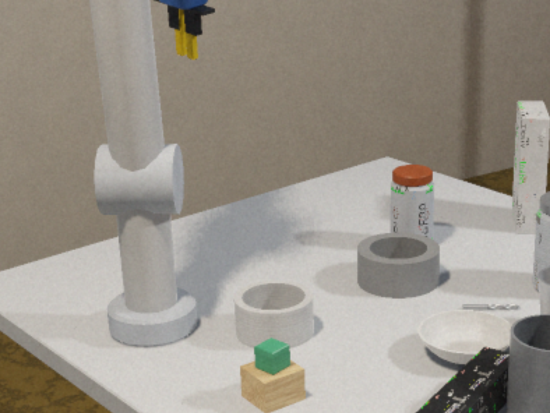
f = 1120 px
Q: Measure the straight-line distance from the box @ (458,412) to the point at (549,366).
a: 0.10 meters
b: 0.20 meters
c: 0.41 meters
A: a: 0.10 meters
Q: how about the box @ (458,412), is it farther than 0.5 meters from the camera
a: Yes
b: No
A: a: Yes
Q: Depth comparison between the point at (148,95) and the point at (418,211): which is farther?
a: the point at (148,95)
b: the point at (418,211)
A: b: the point at (418,211)
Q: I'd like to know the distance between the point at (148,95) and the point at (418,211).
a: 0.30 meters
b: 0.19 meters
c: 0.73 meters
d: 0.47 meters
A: d: 0.47 meters
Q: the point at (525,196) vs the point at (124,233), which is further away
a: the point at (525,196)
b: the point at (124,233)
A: a: the point at (525,196)
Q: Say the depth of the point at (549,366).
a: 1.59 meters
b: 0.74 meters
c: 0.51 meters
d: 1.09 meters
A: d: 1.09 meters
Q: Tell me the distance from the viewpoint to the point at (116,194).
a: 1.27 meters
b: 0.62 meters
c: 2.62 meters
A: a: 1.27 meters
